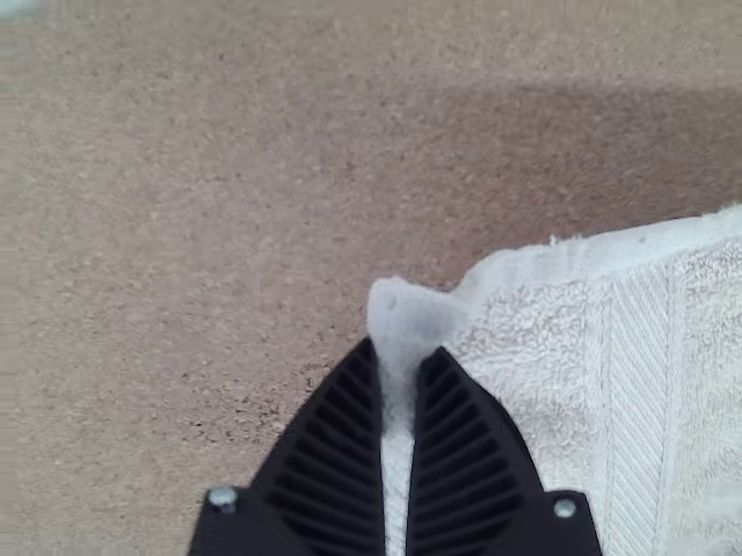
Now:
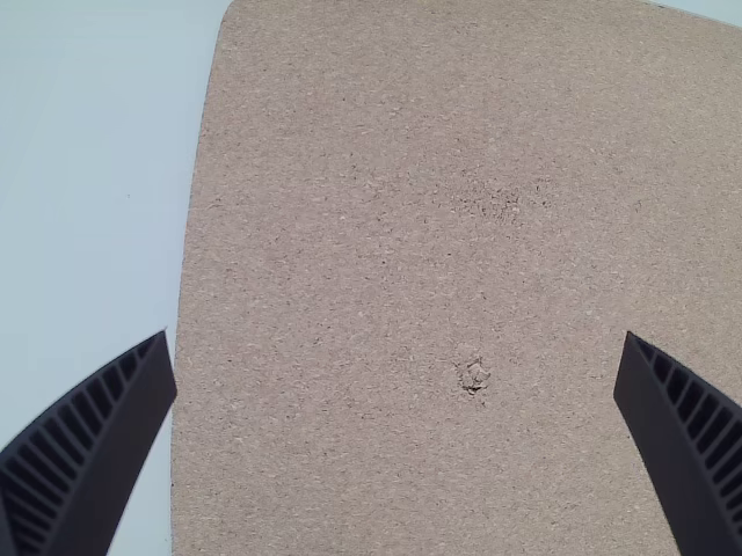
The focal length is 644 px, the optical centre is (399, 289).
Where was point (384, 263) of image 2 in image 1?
[120, 519]
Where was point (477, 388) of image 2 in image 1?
out of view
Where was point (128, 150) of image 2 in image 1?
out of view
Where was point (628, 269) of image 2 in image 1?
hidden
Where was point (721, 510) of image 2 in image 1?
on the gripper
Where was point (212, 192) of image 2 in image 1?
out of view
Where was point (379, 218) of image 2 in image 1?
[94, 461]
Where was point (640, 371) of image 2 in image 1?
on the gripper
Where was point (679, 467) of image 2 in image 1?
on the gripper
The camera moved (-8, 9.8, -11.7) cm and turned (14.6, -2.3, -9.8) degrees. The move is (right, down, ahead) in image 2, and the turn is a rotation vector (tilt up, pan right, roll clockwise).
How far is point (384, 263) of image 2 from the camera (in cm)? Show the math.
Match in image 1: (120, 519)
Lens distortion: too large to triangulate
Estimated depth ≈ 25.4 cm
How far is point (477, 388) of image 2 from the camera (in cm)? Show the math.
Match in image 1: out of view, so can't triangulate
Estimated depth ≈ 24.9 cm
